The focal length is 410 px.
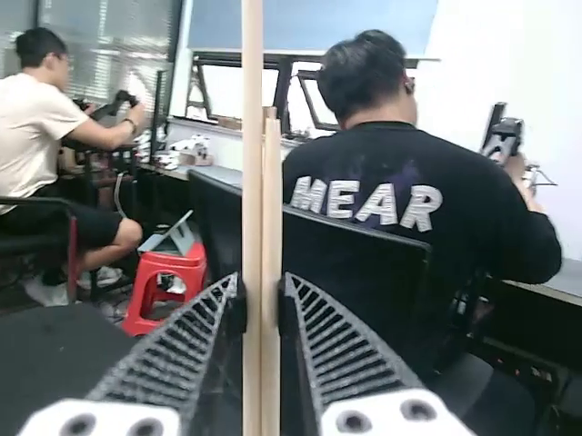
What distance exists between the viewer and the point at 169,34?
2.74 meters

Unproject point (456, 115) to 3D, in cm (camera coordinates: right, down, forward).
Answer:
(75.1, -42.6, 183.0)

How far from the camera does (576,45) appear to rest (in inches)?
62.30

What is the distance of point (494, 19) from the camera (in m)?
1.73

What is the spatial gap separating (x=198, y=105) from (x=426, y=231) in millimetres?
2185

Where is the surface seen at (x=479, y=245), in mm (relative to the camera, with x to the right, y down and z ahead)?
(297, 51, 635)

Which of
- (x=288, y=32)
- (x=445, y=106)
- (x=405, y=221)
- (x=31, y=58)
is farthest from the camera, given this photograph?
(x=288, y=32)

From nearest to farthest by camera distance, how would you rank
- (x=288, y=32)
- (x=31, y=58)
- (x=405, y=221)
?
(x=405, y=221)
(x=31, y=58)
(x=288, y=32)

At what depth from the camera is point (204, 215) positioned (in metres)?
0.69

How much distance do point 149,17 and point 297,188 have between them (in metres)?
2.45

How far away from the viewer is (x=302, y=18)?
2199 millimetres

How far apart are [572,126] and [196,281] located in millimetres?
1553

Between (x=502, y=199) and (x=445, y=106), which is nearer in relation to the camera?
(x=502, y=199)

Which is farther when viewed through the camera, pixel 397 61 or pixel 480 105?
pixel 480 105

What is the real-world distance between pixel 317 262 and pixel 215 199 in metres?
0.19

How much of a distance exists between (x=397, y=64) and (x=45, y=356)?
68.4cm

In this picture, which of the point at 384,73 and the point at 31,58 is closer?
the point at 384,73

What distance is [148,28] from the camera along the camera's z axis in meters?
2.67

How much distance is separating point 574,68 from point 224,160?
1.68 m

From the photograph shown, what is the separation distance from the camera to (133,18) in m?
2.62

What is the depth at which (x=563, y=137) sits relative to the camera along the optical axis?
1626mm

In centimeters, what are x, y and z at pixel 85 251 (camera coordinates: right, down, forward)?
(-78.2, 15.2, 162.1)

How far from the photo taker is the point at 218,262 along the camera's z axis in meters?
0.71
